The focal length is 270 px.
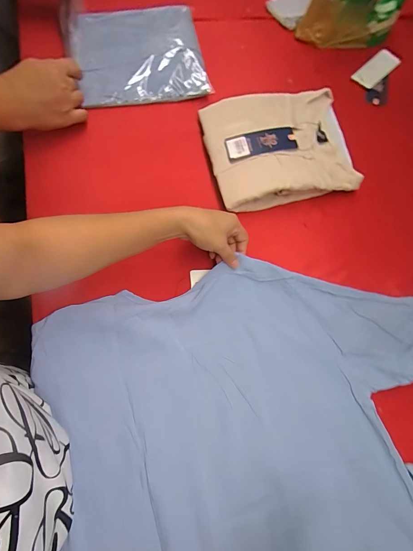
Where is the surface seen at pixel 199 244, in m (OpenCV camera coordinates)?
(-0.014, -0.034, 0.416)

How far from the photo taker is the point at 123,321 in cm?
39.2

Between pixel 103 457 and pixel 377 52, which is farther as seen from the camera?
pixel 377 52

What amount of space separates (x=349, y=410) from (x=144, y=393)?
307mm

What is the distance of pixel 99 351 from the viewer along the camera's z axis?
379mm

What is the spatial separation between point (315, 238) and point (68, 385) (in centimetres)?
48.2

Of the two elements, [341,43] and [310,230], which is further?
[341,43]

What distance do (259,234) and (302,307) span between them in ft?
0.467

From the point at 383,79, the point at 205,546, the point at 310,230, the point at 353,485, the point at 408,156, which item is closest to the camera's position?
the point at 205,546

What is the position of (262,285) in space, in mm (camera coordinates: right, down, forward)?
(86, 28, 463)

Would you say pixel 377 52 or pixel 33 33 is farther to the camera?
pixel 377 52

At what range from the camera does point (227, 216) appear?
16.84 inches

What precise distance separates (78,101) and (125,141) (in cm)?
9.4

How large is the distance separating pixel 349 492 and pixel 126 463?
0.319 m

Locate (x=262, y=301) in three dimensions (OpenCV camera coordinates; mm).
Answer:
(86, 53, 457)

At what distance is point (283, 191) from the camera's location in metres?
0.522

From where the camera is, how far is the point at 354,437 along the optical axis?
38.4cm

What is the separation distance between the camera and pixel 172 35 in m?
0.619

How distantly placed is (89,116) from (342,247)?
20.33 inches

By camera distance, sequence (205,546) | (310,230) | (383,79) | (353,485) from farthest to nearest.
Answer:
(383,79) > (310,230) > (353,485) > (205,546)

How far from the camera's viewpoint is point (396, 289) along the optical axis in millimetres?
504

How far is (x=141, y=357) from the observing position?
1.265ft

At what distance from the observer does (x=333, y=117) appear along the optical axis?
0.619 metres
